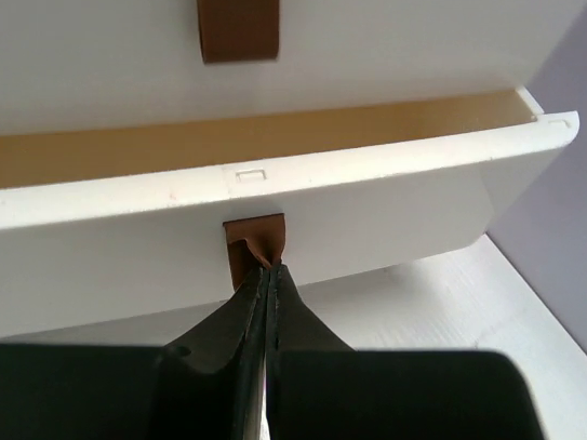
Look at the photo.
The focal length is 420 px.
1. ok so the point at (54,312) and the point at (71,226), which one is further away from the camera in this shot
point at (54,312)
2. dist the point at (59,93) to the point at (150,11), in mm? No need to be exact.
37
3. How far is the point at (303,334) from me, looking through this camera, in mm? No need to be exact.
85
4. Does the point at (59,93) sit beyond the 210 mm mark from the camera? (Y/N)
N
